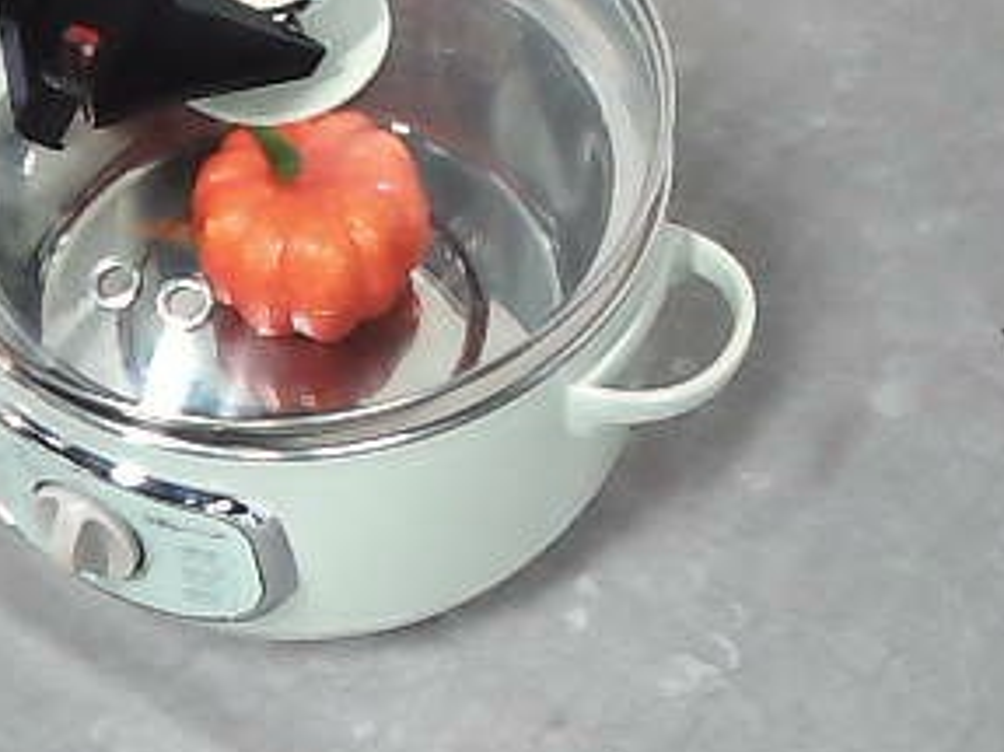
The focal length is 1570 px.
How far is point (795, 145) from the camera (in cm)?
65.7
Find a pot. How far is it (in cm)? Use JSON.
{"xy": [253, 484], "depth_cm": 44.9}
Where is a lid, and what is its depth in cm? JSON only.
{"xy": [519, 82], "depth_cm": 53.0}
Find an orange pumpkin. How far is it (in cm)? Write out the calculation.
Location: (309, 211)
Edges: (202, 252), (428, 207)
Size in pixels = √((428 − 202)² + (252 − 207)²) = 230 px
Physical size ≈ 7.7 cm
Distance = focal length × physical size ÷ size in pixels = 1570 × 7.7 ÷ 230 = 52.6 cm
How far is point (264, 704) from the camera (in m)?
0.547
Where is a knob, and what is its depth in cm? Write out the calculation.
Location: (82, 533)
Edges: (36, 487), (128, 579)
Size in pixels = √((128 − 36)² + (579 − 487)²) = 130 px
Physical size ≈ 4.1 cm
Distance = focal length × physical size ÷ size in pixels = 1570 × 4.1 ÷ 130 = 49.5 cm
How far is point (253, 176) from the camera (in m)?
0.518
